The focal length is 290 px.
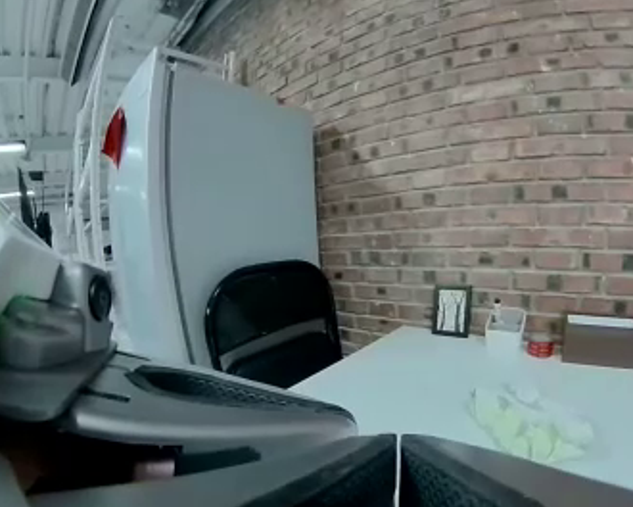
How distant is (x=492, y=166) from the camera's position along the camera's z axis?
0.670 m

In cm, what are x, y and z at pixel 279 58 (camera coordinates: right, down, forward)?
(-21.0, -88.9, 127.5)

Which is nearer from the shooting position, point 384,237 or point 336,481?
point 336,481

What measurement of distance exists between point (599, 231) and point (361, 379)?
2.211 feet

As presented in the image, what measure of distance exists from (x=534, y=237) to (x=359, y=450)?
2.464 feet

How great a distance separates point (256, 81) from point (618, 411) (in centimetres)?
177.0

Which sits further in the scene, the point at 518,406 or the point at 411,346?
the point at 411,346

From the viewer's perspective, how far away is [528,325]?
0.611 m

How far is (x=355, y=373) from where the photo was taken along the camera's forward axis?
23.93 inches

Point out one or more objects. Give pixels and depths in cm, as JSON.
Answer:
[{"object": "pack", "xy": [534, 425], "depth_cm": 23.4}]

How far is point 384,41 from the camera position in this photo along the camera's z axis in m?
0.885

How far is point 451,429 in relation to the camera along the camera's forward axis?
0.356m

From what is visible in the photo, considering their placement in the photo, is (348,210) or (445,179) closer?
(445,179)

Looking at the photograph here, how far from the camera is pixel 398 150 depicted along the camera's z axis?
87.6cm

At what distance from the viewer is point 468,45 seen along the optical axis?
0.686m

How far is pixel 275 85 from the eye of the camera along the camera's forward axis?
129.1 cm

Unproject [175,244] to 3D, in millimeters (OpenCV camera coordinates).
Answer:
(-332, -25, 694)

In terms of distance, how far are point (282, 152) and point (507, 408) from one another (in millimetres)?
903
